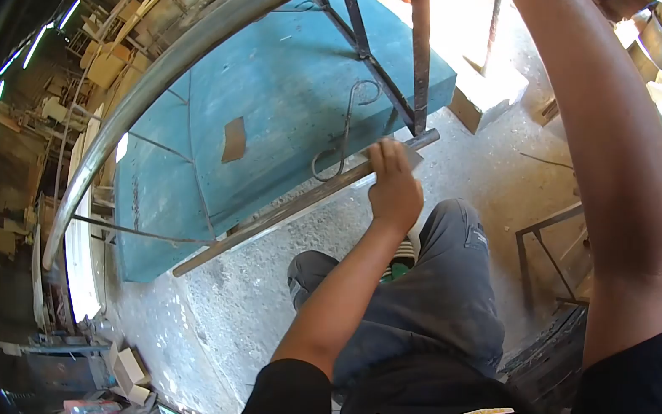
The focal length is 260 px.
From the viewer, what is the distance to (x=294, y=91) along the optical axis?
578 millimetres

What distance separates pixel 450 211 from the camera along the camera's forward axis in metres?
0.563

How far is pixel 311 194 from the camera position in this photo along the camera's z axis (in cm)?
50.6

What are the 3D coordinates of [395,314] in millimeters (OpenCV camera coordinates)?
(130, 224, 494)

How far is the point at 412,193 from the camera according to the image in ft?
1.444

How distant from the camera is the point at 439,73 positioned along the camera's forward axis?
1.583 ft

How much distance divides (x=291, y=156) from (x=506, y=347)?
1.090 m

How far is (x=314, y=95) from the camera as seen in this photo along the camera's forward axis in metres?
0.559

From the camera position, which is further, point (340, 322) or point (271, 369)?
point (340, 322)

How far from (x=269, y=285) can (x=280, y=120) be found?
865 millimetres

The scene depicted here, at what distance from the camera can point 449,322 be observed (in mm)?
431

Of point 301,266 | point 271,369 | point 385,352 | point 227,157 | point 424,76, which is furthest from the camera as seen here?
point 301,266

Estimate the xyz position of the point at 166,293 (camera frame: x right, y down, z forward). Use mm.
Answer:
(-1267, 649, 1596)

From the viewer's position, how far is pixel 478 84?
862mm

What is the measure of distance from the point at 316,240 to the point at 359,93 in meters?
0.757

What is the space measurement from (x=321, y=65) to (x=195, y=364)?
1.912 m

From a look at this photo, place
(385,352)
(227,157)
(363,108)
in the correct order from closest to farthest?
1. (385,352)
2. (363,108)
3. (227,157)

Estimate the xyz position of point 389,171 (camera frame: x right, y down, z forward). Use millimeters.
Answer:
(103, -63, 449)

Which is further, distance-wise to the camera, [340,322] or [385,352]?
[385,352]

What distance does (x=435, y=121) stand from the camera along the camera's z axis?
111.0 cm

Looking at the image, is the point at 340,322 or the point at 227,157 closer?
the point at 340,322

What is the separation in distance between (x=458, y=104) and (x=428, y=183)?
0.403m

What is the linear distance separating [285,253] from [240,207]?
60.3 centimetres
